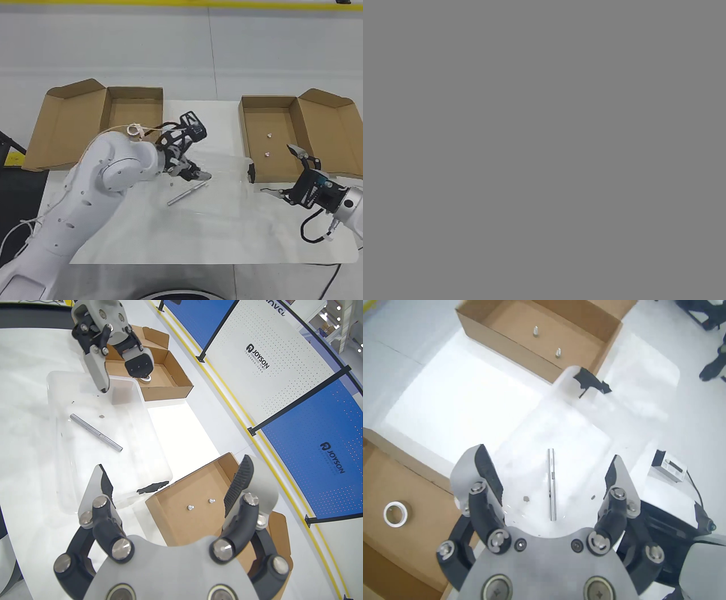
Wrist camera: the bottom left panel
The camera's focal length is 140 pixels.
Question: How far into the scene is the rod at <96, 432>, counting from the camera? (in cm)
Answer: 34.6 centimetres

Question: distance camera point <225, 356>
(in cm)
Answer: 182.7 centimetres

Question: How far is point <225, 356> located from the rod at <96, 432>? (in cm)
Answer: 215.9 centimetres

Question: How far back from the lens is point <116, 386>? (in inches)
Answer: 14.4 inches

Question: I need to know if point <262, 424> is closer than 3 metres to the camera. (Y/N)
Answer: Y

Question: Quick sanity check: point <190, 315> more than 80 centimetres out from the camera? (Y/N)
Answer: Y

